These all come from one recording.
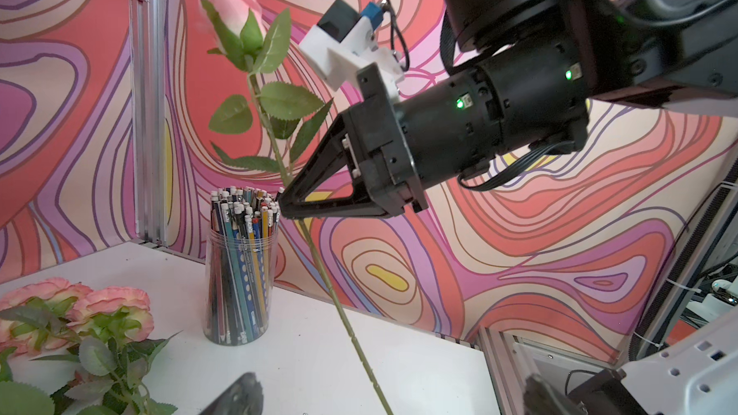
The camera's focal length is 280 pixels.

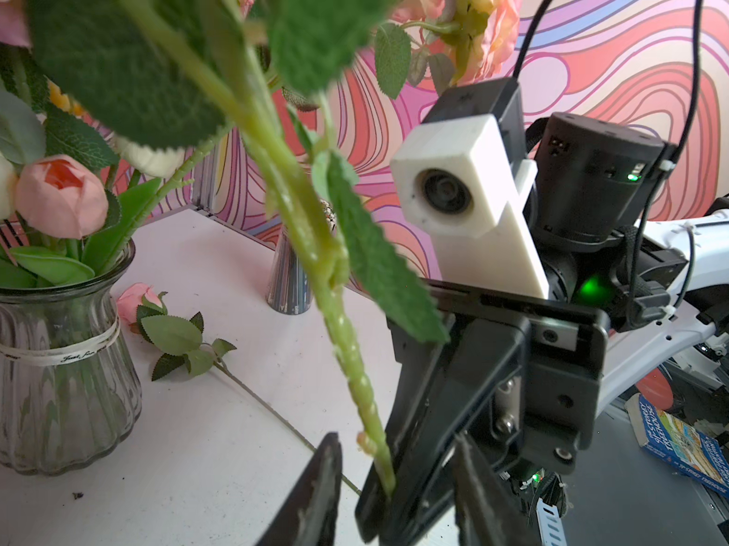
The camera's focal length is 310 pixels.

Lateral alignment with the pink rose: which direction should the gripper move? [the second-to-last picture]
Left
